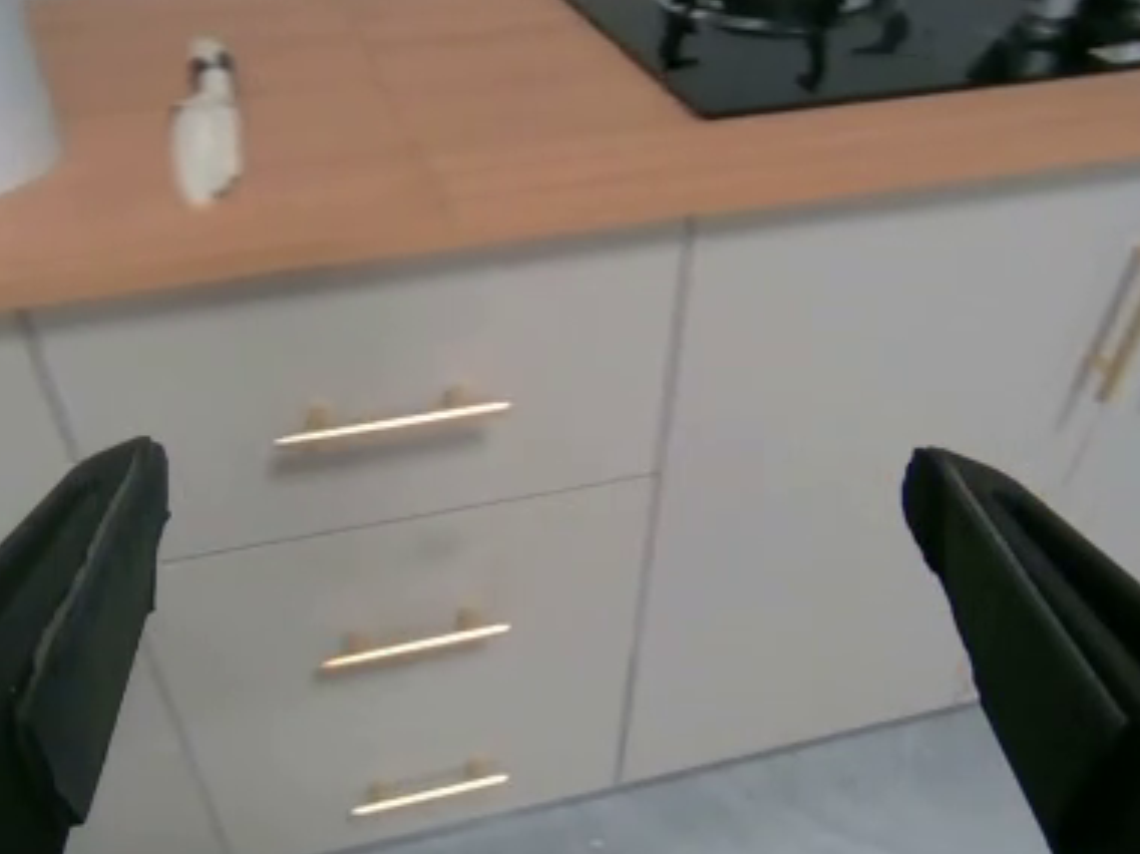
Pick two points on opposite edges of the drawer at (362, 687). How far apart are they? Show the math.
Real size ≈ 39.1 cm
Edges: (182, 721), (628, 638)
Apparent size = √((628 − 182)² + (721 − 638)²) = 454 px
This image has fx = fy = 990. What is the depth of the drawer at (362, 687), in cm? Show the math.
Depth = focal length × real size ÷ apparent size = 990 × 39.1 ÷ 454 = 85.3 cm
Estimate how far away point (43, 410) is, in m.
0.592
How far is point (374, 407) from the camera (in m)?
0.652
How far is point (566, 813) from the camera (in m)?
1.132
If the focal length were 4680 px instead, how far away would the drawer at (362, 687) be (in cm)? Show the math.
Depth = focal length × real size ÷ apparent size = 4680 × 39.1 ÷ 454 = 403.1 cm
